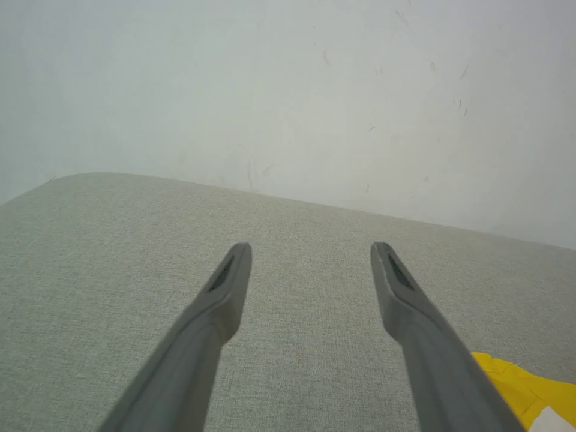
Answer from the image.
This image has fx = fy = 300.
The surface at (123,113) and the surface at (307,117) are 36.3 centimeters apart.
Between the surface at (221,45) and the surface at (71,294), the nearer to the camera turns out to be the surface at (71,294).
The surface at (307,117) is at a depth of 59.3 centimeters.
Weighing the surface at (54,120) against the surface at (444,242) for camera distance, the nearer is the surface at (444,242).
